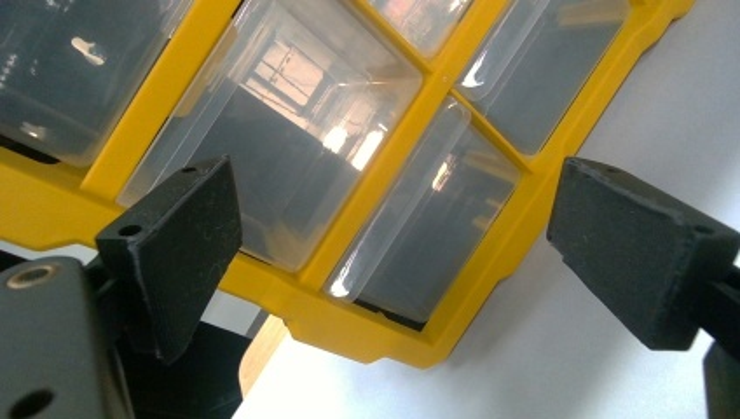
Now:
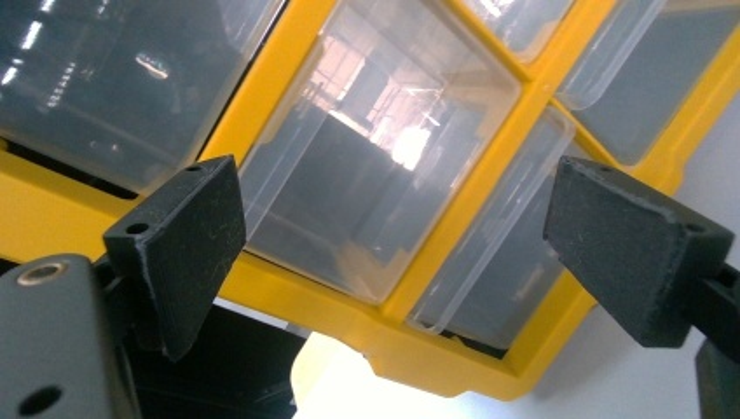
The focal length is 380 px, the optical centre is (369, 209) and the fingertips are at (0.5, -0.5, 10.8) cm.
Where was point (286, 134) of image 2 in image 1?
[200, 108]
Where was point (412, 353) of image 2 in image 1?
[329, 319]
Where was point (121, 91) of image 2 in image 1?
[46, 68]
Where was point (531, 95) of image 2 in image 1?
[432, 85]
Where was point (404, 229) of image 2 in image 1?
[318, 202]
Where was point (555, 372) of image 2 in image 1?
[467, 343]
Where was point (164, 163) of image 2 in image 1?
[85, 134]
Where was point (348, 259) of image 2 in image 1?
[266, 227]
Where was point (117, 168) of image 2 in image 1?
[39, 137]
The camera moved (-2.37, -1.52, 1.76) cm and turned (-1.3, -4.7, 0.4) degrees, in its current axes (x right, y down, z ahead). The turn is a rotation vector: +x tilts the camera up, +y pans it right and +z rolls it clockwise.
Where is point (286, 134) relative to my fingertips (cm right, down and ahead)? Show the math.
In image 1: (200, 108)
Lens distortion: small
With the camera's turn undone = (200, 108) rotated by (1.3, 4.7, -0.4) degrees = (234, 103)
Parallax in x = 234 - 286 = -52 px
Pixels from centre = 234 - 369 = -135 px
Depth = (focal length * move right - pixels from centre * move ahead) / parallax = (380 * (-2.37) - (-135) * 1.76) / (-52) = (-900.6 - (-237.6)) / (-52) = -663 / (-52) = 12.8 cm
Right of the camera = (x - centre x) * depth / focal length = (286 - 369) * 12.8 / 380 = -2.8 cm
Down from the camera = (y - centre y) * depth / focal length = (134 - 209) * 12.8 / 380 = -2.5 cm
From the fingertips = (right, down, depth) - fingertips = (-2.8, -2.5, 12.8) - (0.5, -0.5, 10.8) = (-3.3, -2.0, 2.0) cm
Between the fingers? no
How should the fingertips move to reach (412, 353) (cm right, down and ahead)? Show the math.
In image 1: (329, 319)
Lens distortion: small
With the camera's turn undone = (329, 319) rotated by (1.3, 4.7, -0.4) degrees = (361, 309)
Parallax in x = 361 - 412 = -51 px
Pixels from centre = 361 - 369 = -8 px
Depth = (focal length * move right - pixels from centre * move ahead) / parallax = (380 * (-2.37) - (-8) * 1.76) / (-51) = (-900.6 - (-14.08)) / (-51) = -886.52 / (-51) = 17.4 cm
Right of the camera = (x - centre x) * depth / focal length = (412 - 369) * 17.4 / 380 = 2.0 cm
Down from the camera = (y - centre y) * depth / focal length = (353 - 209) * 17.4 / 380 = 6.6 cm
From the fingertips = (right, down, depth) - fingertips = (2.0, 6.6, 17.4) - (0.5, -0.5, 10.8) = (1.5, 7.1, 6.6) cm
Between the fingers? no
